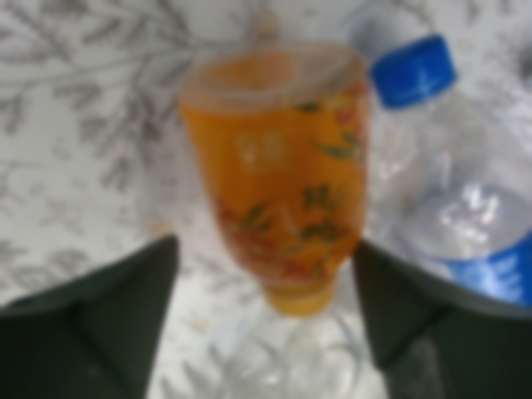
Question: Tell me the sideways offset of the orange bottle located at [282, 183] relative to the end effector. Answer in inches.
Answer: 0.3 in right

